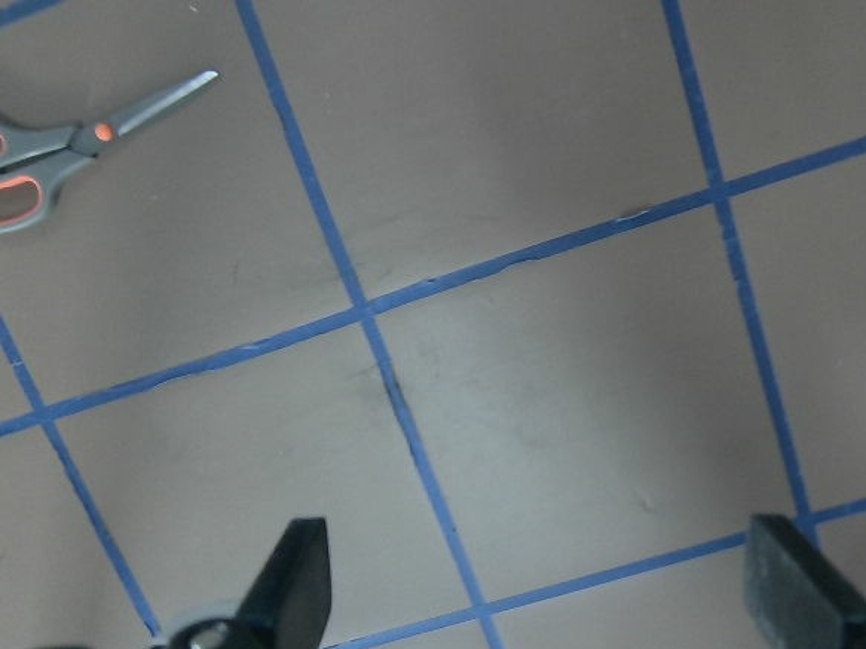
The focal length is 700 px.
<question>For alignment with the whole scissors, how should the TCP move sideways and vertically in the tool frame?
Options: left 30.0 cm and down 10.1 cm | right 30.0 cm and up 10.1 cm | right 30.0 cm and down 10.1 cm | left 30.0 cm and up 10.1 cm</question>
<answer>left 30.0 cm and up 10.1 cm</answer>
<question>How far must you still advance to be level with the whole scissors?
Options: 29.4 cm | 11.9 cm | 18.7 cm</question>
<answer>29.4 cm</answer>
